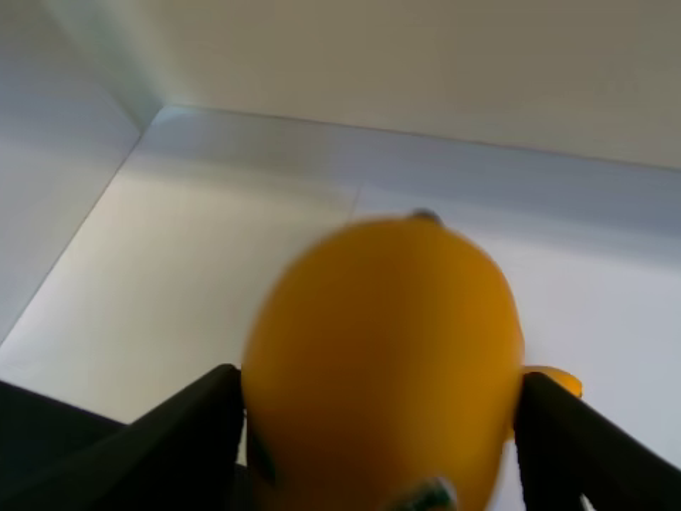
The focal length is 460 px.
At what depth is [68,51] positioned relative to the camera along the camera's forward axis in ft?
0.826

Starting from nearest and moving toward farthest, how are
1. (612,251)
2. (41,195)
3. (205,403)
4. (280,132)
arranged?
1. (205,403)
2. (612,251)
3. (41,195)
4. (280,132)

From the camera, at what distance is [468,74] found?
228 mm

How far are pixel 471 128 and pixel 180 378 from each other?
7.98 inches

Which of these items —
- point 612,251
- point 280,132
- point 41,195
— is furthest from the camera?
point 280,132

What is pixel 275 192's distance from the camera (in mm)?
272

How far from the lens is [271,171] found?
282 mm

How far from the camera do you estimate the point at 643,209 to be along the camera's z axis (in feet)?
0.745

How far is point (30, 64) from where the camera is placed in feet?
0.771

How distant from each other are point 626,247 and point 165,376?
9.15 inches

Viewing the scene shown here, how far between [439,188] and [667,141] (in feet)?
0.379

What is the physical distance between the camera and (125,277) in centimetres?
25.9

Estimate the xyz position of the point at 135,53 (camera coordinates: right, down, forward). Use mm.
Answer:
(-126, -124, 286)

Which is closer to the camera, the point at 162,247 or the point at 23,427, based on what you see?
the point at 162,247

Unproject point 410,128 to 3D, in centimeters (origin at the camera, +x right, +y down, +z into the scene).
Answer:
(4.2, -7.6, 27.4)

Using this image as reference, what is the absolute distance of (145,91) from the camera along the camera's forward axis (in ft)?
1.006

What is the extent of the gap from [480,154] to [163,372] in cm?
20.5

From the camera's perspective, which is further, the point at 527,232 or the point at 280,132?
the point at 280,132

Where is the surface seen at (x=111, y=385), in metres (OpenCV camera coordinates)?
(-0.111, 0.063, 0.226)

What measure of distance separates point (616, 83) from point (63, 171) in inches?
11.54

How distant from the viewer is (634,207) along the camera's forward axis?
22.8cm

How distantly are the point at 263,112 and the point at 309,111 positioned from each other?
36 millimetres

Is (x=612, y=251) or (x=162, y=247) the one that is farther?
(x=162, y=247)
